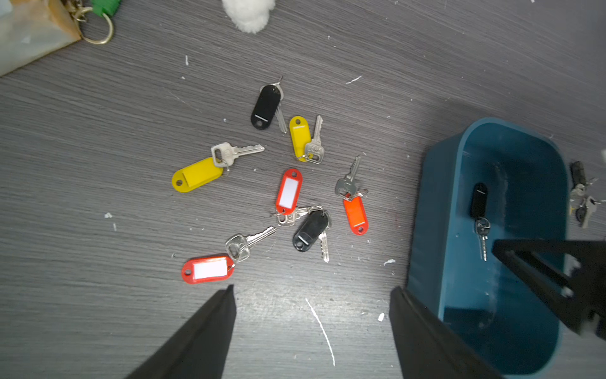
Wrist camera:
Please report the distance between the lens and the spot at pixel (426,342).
6.8cm
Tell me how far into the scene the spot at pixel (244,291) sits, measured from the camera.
22.0cm
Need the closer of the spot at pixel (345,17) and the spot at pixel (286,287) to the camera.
the spot at pixel (286,287)
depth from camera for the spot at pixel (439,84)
29.3cm
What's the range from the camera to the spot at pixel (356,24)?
27.0cm
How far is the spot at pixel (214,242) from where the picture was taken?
21.7cm
